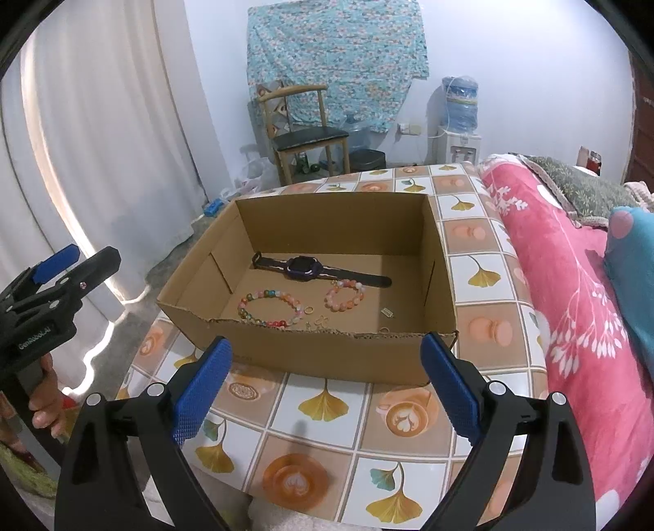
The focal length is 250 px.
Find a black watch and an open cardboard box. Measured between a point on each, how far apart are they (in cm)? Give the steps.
Black watch: pixel (304, 268), depth ≈ 37.8 cm
Open cardboard box: pixel (327, 360), depth ≈ 22.0 cm
Difference across the image ≈ 9.1 cm
Depth difference = 37.8 - 22.0 = 15.8 cm
Total distance = sqrt(difference across the image^2 + depth difference^2) = sqrt(9.1^2 + 15.8^2) = 18.2 cm
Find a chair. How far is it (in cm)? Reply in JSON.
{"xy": [307, 135], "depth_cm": 130.8}
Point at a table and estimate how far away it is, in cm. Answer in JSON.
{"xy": [327, 408], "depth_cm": 23.8}
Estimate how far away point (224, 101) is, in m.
1.32
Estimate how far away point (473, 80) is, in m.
1.04
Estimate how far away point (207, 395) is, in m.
0.08
